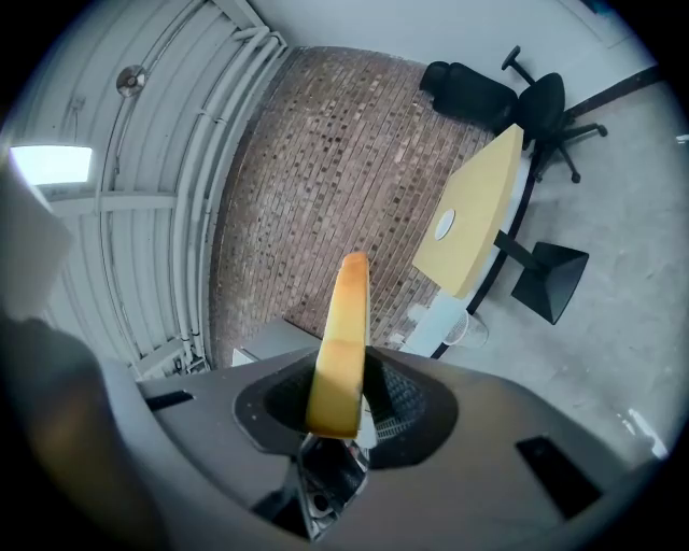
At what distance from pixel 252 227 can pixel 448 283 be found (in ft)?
5.25

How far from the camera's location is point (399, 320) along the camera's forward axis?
4.407 ft

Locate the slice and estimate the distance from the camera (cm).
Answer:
(339,345), 9.5 cm

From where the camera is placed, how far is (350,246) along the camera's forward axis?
1.27 m

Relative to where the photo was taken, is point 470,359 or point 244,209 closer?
point 470,359

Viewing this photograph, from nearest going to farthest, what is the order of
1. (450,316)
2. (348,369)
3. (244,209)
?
(348,369) → (450,316) → (244,209)

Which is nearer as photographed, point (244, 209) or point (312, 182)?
point (312, 182)

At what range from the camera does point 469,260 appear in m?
0.41

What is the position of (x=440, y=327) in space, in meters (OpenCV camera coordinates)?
(0.812, 0.484, 1.247)

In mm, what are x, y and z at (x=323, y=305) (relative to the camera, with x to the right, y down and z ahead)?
(-209, 305, 1450)

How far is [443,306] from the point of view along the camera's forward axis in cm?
120.4

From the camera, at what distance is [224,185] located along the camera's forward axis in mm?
1351

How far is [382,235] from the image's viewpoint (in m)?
1.20

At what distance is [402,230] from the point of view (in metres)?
1.16

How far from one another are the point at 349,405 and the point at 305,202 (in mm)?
1378

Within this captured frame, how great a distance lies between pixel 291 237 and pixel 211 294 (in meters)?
1.49

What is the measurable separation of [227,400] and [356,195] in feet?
4.22

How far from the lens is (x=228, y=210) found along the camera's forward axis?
1.41 meters
